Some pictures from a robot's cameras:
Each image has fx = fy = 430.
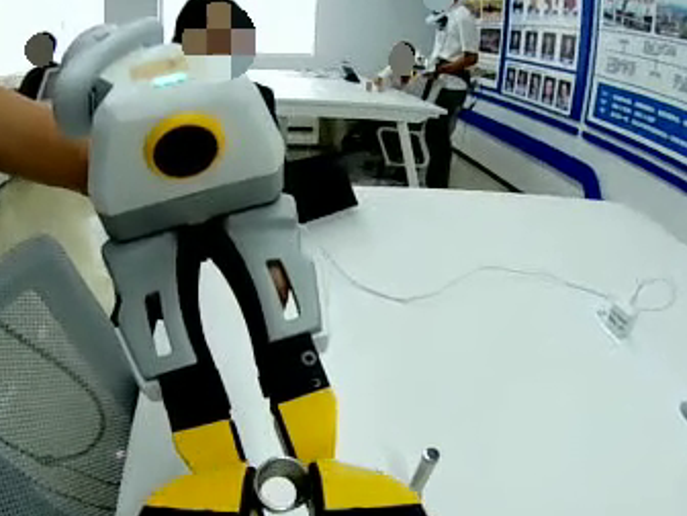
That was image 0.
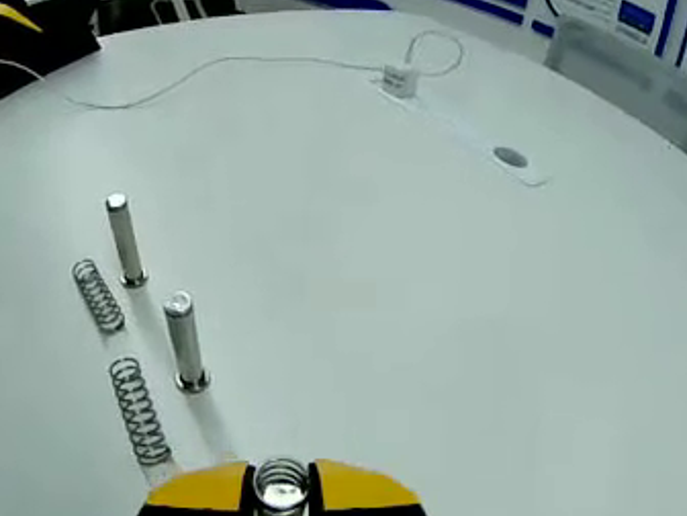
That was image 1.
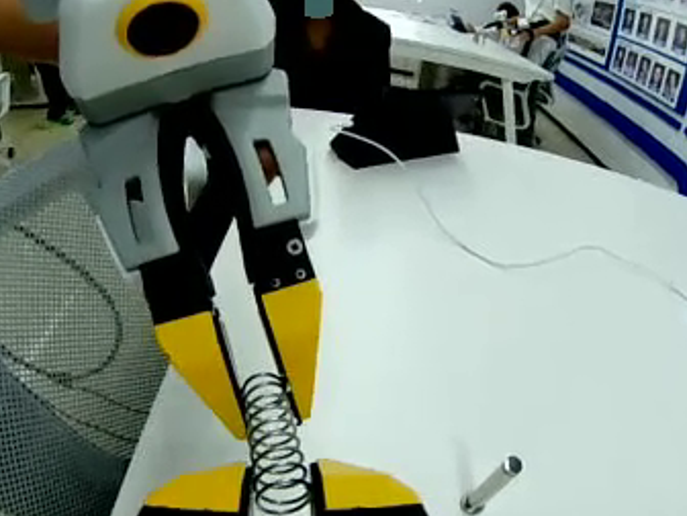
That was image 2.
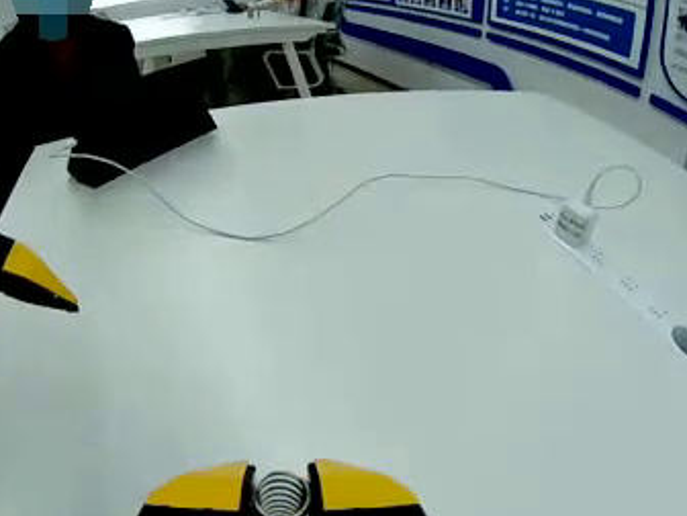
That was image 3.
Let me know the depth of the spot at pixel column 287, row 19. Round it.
217 centimeters

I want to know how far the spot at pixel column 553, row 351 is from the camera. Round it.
29 centimeters

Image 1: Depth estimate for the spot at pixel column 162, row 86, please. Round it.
46 centimeters

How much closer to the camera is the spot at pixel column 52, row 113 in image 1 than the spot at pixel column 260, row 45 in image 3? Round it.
176 centimeters

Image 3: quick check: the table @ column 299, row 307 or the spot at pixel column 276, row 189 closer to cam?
the table @ column 299, row 307

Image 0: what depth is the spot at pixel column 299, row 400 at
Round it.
15 centimeters

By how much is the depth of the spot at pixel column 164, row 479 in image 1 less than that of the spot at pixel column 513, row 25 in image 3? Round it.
211 centimeters

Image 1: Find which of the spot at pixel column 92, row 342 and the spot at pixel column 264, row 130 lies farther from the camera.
the spot at pixel column 264, row 130

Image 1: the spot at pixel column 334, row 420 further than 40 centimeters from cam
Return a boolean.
false

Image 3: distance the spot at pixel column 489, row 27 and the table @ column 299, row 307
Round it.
284 centimeters

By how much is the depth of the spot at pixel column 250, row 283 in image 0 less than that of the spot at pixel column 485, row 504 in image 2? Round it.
7 centimeters

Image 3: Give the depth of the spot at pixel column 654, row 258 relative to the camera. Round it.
40 centimeters

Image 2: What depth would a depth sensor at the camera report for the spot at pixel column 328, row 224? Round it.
47 centimeters

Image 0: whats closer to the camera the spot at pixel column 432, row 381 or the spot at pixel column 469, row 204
the spot at pixel column 432, row 381

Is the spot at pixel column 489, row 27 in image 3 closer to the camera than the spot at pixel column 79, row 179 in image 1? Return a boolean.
false

